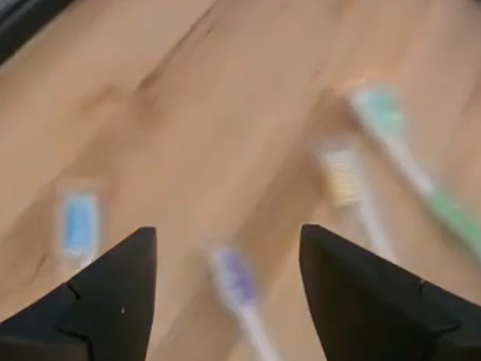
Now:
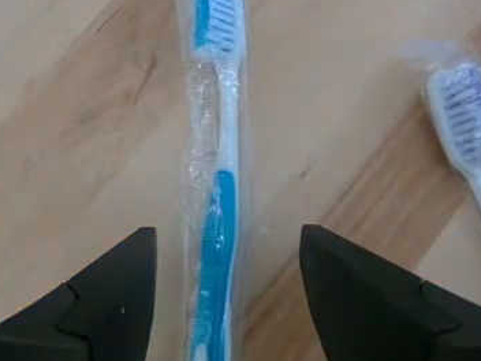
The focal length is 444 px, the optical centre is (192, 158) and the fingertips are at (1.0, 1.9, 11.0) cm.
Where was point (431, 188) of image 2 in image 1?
[217, 330]
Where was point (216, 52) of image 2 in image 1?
[79, 248]
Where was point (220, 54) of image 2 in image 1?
[82, 250]
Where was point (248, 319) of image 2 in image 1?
out of view
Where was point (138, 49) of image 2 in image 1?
[34, 249]
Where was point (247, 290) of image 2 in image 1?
out of view
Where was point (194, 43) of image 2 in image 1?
[64, 245]
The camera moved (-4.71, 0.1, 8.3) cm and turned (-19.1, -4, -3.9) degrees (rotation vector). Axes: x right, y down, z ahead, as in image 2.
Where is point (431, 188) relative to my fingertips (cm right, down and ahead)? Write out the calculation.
Same point in image 1: (217, 330)
Lens distortion: small
Corrected for the turn = (217, 330) rotated by (19.1, 4, 3.9) degrees = (240, 177)
Parallax in x = 240 - 431 = -191 px
Pixels from centre = 240 - 192 = 48 px
Depth = (focal length × move right - pixels from centre × move ahead) / parallax = (444 × (-4.71) - 48 × 8.3) / (-191) = (-2091.24 - 398.4) / (-191) = -2489.64 / (-191) = 13.0 cm
Right of the camera = (x - centre x) × depth / focal length = (431 - 192) × 13.0 / 444 = 7.0 cm
Down from the camera = (y - centre y) × depth / focal length = (188 - 158) × 13.0 / 444 = 0.9 cm
Offset = (right, down, depth) - fingertips = (7.0, 0.9, 13.0) - (1.0, 1.9, 11.0) = (6.0, -1.0, 2.0) cm
Between the fingers? no
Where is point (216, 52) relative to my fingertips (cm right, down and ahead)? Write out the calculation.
Same point in image 1: (79, 248)
Lens distortion: small
Corrected for the turn = (79, 248) rotated by (19.1, 4, 3.9) degrees = (112, 92)
Parallax in x = 112 - 216 = -104 px
Pixels from centre = 112 - 192 = -80 px
Depth = (focal length × move right - pixels from centre × move ahead) / parallax = (444 × (-4.71) - (-80) × 8.3) / (-104) = (-2091.24 - (-664)) / (-104) = -1427.24 / (-104) = 13.7 cm
Right of the camera = (x - centre x) × depth / focal length = (216 - 192) × 13.7 / 444 = 0.7 cm
Down from the camera = (y - centre y) × depth / focal length = (52 - 158) × 13.7 / 444 = -3.3 cm
Offset = (right, down, depth) - fingertips = (0.7, -3.3, 13.7) - (1.0, 1.9, 11.0) = (-0.3, -5.2, 2.7) cm
Between the fingers? no
